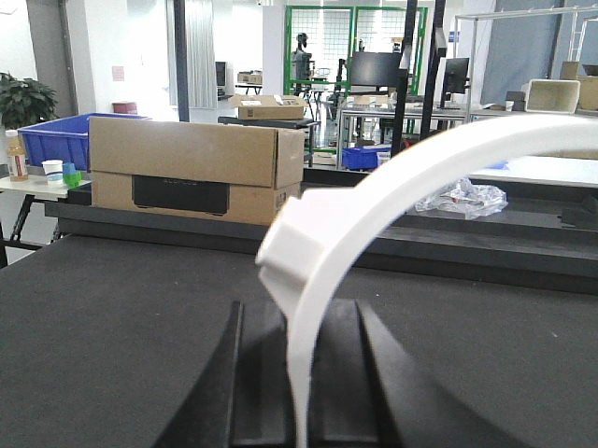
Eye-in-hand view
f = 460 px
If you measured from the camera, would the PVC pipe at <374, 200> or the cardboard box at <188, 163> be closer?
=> the PVC pipe
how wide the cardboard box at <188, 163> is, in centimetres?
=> 21.6 centimetres
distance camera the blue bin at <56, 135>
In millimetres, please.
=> 1704 millimetres
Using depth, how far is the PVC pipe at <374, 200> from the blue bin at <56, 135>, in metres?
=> 1.869 metres
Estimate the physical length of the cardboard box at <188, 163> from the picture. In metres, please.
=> 0.502 metres
